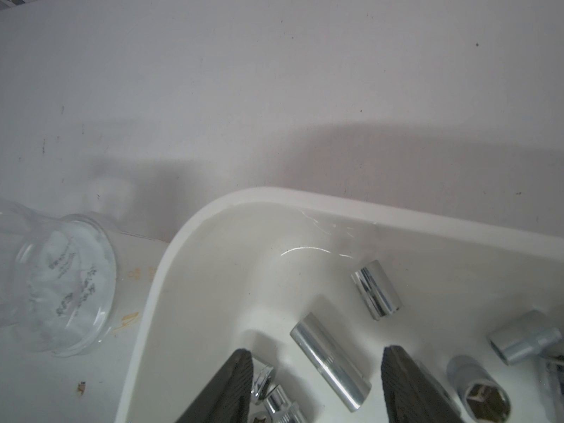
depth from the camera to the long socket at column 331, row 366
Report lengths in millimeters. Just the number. 119
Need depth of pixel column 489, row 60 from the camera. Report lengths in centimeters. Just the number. 13.2
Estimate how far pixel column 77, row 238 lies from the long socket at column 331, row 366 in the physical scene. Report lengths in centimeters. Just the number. 14.8
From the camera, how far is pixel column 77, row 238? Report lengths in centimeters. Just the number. 13.2
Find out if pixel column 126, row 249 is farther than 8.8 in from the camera No.
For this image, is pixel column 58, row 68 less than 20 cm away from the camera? No.
